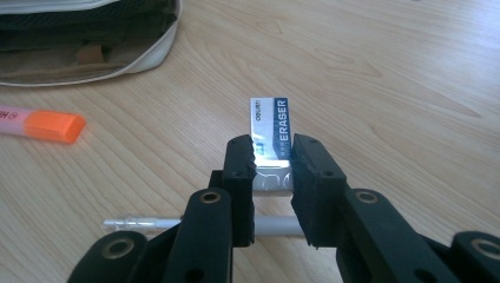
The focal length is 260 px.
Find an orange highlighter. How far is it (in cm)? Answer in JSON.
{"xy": [52, 126], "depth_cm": 20.1}
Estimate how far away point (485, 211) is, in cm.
15.0
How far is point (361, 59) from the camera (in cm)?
22.0
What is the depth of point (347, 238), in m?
0.069
